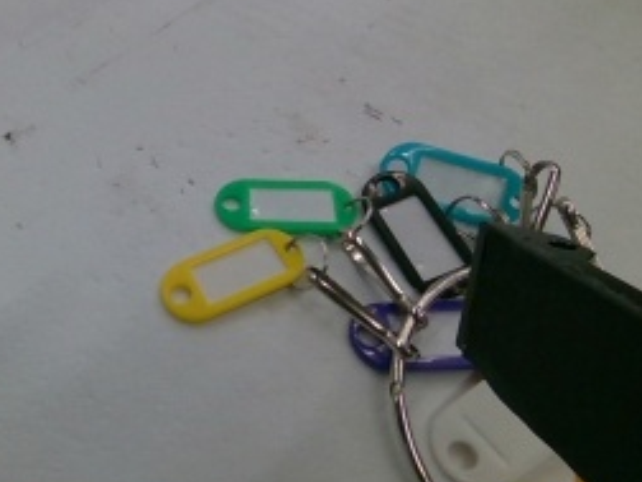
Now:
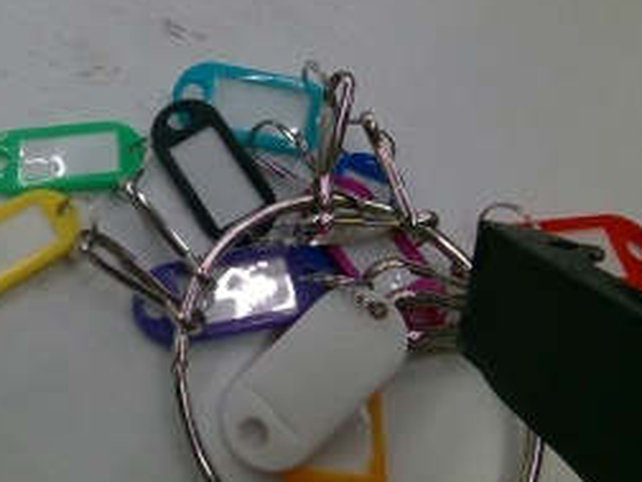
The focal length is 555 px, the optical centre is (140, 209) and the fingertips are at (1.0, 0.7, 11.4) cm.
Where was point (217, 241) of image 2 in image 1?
[425, 290]
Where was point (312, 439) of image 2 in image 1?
[520, 467]
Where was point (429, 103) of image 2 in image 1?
[618, 198]
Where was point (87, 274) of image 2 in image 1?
[309, 302]
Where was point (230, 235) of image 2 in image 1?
[438, 287]
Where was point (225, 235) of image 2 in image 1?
[433, 286]
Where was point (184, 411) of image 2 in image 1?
[403, 423]
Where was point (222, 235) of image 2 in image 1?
[429, 286]
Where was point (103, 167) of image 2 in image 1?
[321, 217]
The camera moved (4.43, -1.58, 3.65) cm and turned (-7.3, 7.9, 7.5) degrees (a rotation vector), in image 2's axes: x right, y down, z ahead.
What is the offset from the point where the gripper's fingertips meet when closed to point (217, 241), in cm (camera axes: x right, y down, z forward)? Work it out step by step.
Same point in image 1: (425, 290)
Lens distortion: small
With the camera's turn undone = (425, 290) rotated by (7.3, -7.9, -7.5) degrees = (336, 186)
Parallax in x = 336 - 217 = 119 px
Pixels from centre = 336 - 140 = 196 px
Depth = (focal length * move right - pixels from centre * move ahead) / parallax = (555 * 4.43 - 196 * 3.65) / 119 = (2458.65 - 715.4) / 119 = 1743.25 / 119 = 14.6 cm
Right of the camera = (x - centre x) * depth / focal length = (217 - 140) * 14.6 / 555 = 2.0 cm
Down from the camera = (y - centre y) * depth / focal length = (241 - 209) * 14.6 / 555 = 0.8 cm
Offset = (right, down, depth) - fingertips = (2.0, 0.8, 14.6) - (1.0, 0.7, 11.4) = (1.0, 0.1, 3.2) cm
Between the fingers? no
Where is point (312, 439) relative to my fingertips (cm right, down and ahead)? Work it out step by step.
Same point in image 1: (520, 467)
Lens distortion: small
With the camera's turn undone = (520, 467) rotated by (7.3, -7.9, -7.5) degrees = (426, 329)
Parallax in x = 426 - 312 = 114 px
Pixels from centre = 426 - 140 = 286 px
Depth = (focal length * move right - pixels from centre * move ahead) / parallax = (555 * 4.43 - 286 * 3.65) / 114 = (2458.65 - 1043.9) / 114 = 1414.75 / 114 = 12.4 cm
Right of the camera = (x - centre x) * depth / focal length = (312 - 140) * 12.4 / 555 = 3.8 cm
Down from the camera = (y - centre y) * depth / focal length = (439 - 209) * 12.4 / 555 = 5.1 cm
Offset = (right, down, depth) - fingertips = (3.8, 5.1, 12.4) - (1.0, 0.7, 11.4) = (2.8, 4.4, 1.0) cm
Between the fingers? no
